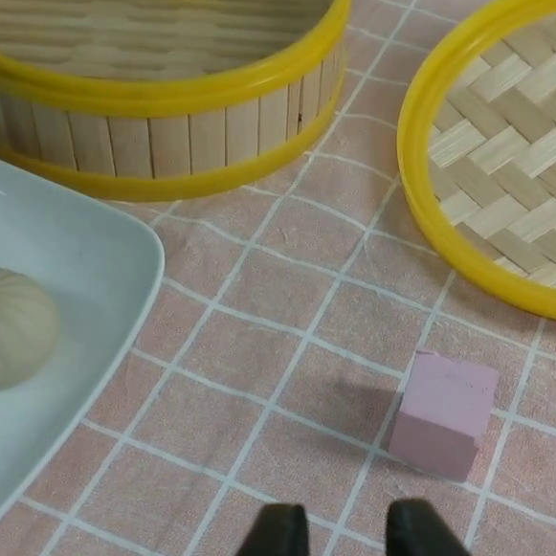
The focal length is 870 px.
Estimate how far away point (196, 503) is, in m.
0.345
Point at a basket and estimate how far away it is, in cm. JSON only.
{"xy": [151, 98], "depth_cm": 40.2}
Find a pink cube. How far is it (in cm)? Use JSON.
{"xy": [449, 389], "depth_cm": 34.4}
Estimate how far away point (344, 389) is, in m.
0.383
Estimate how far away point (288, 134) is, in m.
0.458
